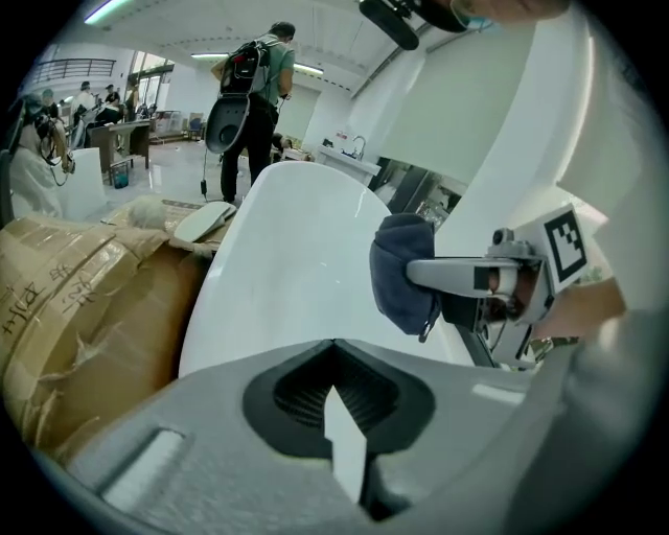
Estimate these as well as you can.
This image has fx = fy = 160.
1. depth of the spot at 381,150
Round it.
1.56 meters
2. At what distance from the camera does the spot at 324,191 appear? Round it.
0.93 meters
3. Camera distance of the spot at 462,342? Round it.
0.54 meters
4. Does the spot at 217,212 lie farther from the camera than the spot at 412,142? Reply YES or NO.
NO
